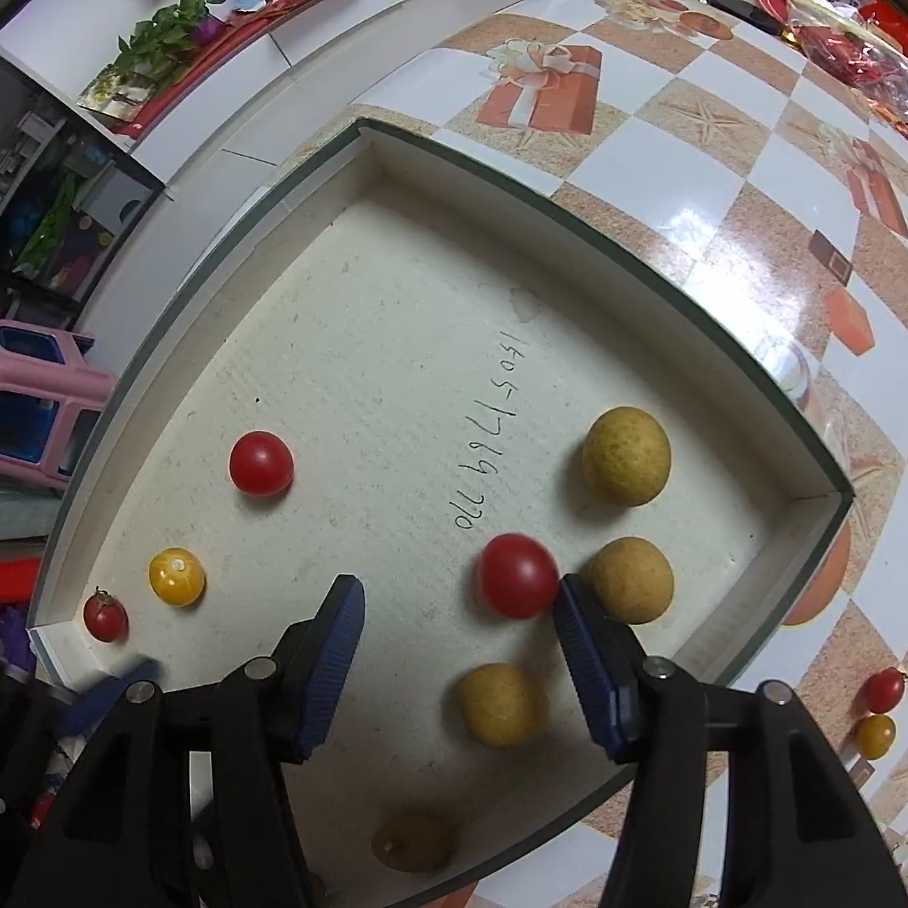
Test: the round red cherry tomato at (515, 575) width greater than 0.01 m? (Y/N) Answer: Y
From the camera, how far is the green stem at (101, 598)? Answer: About 13.7 cm
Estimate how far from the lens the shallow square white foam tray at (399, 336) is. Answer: About 13.6 cm
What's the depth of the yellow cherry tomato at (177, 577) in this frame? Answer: About 12.6 cm
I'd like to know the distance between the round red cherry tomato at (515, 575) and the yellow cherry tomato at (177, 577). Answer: About 11.6 cm
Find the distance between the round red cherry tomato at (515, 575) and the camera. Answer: About 10.9 cm
